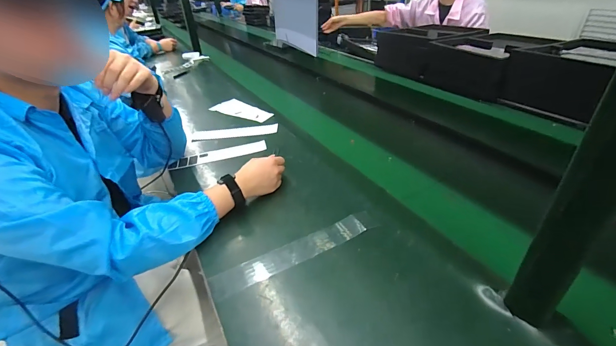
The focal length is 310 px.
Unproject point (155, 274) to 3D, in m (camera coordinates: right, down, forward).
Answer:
(-0.333, 0.222, 0.677)

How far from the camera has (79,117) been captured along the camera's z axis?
631 mm

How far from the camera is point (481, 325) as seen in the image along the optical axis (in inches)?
15.96

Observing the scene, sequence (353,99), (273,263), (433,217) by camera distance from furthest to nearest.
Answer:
(353,99)
(433,217)
(273,263)

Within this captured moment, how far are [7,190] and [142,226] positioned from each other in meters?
0.183

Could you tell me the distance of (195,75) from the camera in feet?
5.113

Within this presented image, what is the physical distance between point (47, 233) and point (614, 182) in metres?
0.692

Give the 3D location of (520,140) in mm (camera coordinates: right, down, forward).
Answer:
(792, -122, 1137)

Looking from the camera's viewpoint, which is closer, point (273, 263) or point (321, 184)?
point (273, 263)

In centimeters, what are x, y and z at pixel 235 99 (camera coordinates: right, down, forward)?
(-27.2, -27.5, 115.1)

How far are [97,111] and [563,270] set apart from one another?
871mm

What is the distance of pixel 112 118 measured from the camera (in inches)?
28.65

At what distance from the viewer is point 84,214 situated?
1.662 feet

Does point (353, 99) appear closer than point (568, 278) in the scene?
No

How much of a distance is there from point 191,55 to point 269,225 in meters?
1.494

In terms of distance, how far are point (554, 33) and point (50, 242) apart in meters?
1.708

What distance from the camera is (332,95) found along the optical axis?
119.2 cm

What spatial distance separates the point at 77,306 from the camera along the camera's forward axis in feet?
2.042

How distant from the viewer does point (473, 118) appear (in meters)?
1.304

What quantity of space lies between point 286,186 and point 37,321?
1.773 feet

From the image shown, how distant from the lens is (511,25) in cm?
140.2

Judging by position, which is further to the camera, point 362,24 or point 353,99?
point 362,24

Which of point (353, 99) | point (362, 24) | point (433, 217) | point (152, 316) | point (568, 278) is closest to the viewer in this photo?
point (568, 278)
